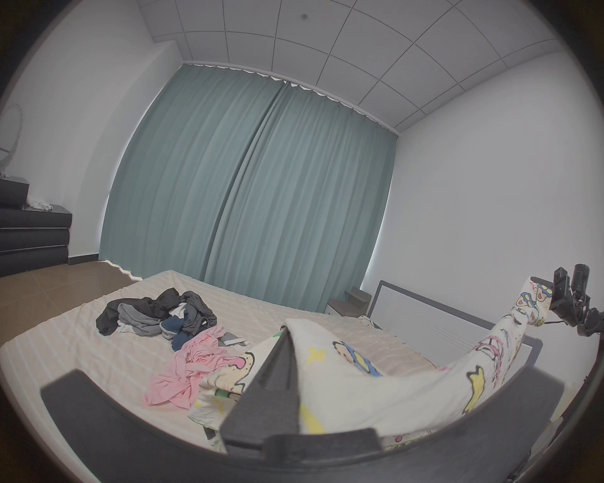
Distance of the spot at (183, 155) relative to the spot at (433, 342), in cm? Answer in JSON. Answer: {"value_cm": 274.7}
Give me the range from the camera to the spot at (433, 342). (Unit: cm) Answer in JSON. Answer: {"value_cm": 79.5}
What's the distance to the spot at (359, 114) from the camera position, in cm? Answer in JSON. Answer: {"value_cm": 177.8}
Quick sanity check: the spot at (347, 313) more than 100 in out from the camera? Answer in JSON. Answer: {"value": false}
